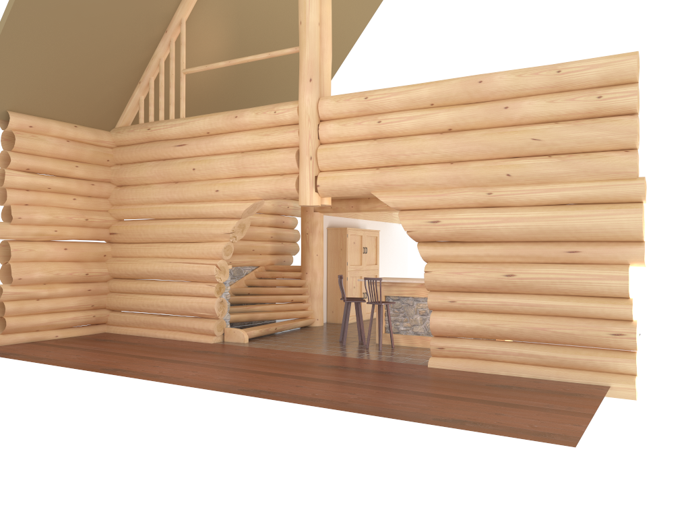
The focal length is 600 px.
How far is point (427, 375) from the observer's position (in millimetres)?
8671

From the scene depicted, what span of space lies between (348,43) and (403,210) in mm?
8802

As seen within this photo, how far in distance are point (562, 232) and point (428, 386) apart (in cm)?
286

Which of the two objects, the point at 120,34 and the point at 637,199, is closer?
the point at 637,199

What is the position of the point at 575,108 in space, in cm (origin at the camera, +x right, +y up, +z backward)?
(322, 211, -837)

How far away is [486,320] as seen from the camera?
8912mm

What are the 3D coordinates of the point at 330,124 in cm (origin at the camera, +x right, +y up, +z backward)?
(-25, 233, -1035)

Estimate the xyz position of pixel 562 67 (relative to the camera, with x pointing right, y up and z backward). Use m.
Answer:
(3.08, 2.71, -8.45)

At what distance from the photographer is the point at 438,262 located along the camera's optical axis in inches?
373

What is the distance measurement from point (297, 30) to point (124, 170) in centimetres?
566

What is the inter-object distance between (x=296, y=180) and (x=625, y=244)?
5.46 m

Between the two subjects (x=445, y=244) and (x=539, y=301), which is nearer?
(x=539, y=301)

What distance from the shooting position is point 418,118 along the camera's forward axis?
9536 millimetres

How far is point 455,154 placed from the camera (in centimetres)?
921

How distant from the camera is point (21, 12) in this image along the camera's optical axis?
10.1 metres

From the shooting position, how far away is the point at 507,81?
28.9 feet

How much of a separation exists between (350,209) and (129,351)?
231 inches

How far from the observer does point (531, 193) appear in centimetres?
862

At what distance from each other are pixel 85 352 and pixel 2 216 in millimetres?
3306

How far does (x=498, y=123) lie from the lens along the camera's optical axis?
8.96 metres

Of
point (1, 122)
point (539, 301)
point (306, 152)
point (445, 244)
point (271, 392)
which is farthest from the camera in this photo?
point (1, 122)

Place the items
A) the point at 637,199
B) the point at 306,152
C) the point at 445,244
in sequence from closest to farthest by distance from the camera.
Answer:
the point at 637,199
the point at 445,244
the point at 306,152

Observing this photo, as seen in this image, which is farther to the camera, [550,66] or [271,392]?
[550,66]
